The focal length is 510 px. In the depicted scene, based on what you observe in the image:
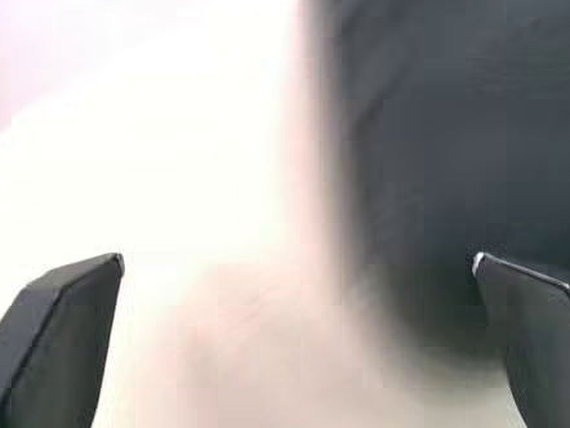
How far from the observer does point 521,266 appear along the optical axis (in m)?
0.091

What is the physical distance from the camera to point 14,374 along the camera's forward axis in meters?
0.058

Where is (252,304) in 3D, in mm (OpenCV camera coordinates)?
(-11, 29, 162)

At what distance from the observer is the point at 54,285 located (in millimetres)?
74

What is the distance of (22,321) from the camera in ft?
0.217

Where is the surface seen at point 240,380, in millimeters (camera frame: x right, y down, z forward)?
(-13, 49, 147)

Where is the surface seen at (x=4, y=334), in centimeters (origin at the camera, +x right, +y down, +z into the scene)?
(-3.6, 1.6, 6.4)

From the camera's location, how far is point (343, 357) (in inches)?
5.79

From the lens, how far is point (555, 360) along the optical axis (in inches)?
3.01

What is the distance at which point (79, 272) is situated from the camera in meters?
0.082

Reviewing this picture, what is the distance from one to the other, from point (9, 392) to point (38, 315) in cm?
1.3

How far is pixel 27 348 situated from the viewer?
0.202 feet

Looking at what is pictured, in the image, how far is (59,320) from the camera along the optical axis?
69 millimetres
